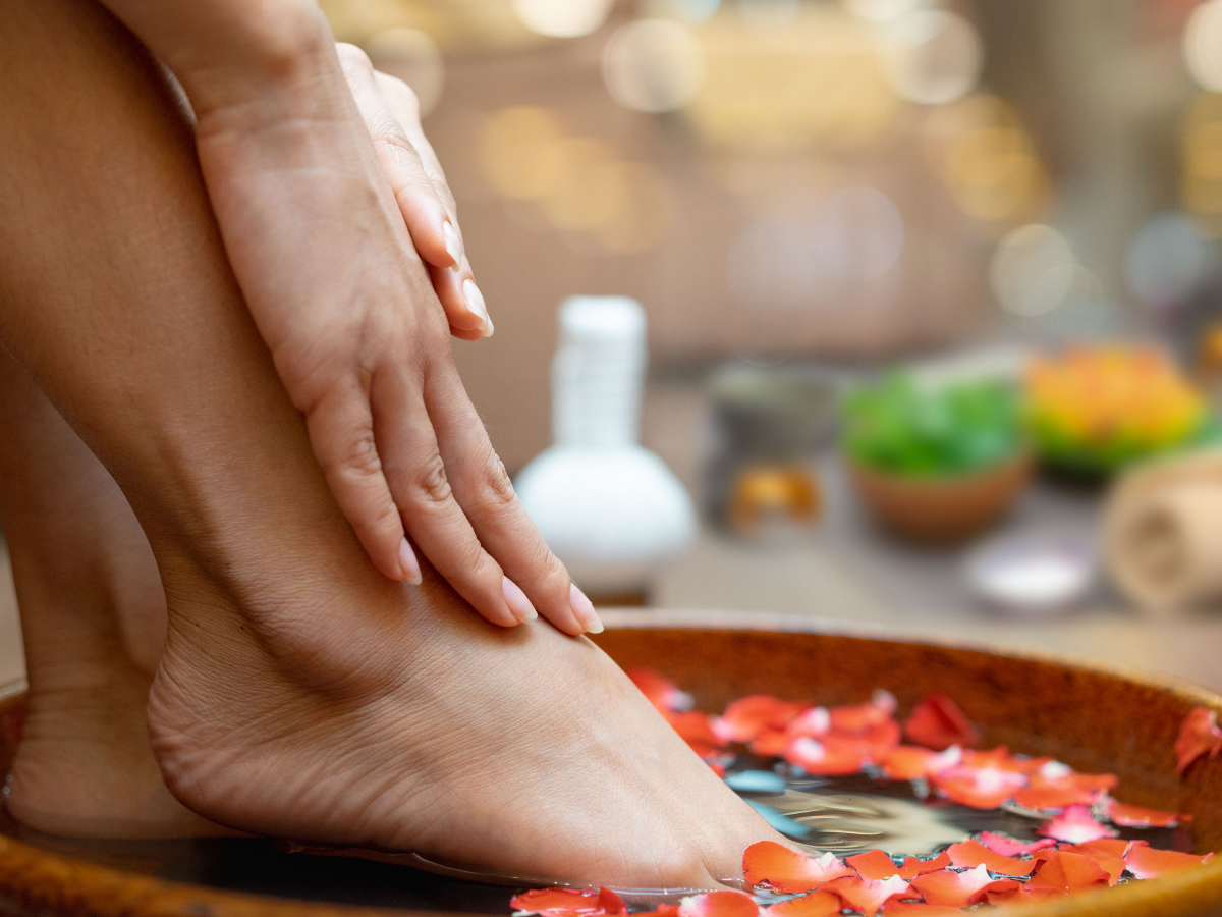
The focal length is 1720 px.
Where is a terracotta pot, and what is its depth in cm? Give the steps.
Location: (941, 499)
Endpoints: (866, 503), (1021, 489)
Span in the image = √((1021 - 866)² + (503 - 489)²) = 156 px
Real span ≈ 11.5 cm
Depth = focal length × real span / span in the image = 1720 × 11.5 / 156 = 126.8 cm
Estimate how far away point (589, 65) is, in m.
1.354
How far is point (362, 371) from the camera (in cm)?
42.7
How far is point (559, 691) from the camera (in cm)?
46.6
